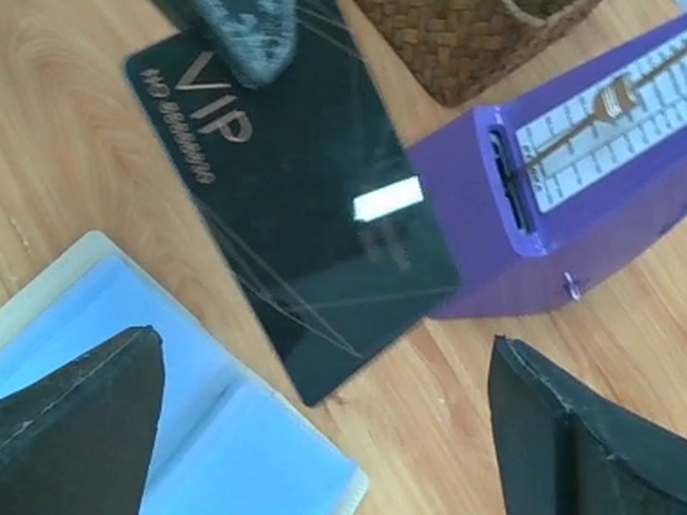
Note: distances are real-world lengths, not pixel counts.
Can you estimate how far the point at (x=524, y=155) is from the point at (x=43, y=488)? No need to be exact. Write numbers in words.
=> Thirty centimetres
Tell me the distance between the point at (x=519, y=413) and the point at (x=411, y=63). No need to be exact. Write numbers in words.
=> Thirty-six centimetres
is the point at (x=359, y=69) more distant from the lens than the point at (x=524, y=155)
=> No
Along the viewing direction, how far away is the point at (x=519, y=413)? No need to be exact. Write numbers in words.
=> Twelve centimetres
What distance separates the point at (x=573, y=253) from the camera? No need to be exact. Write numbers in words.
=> Thirty-six centimetres
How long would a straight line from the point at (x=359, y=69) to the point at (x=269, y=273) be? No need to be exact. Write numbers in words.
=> Five centimetres
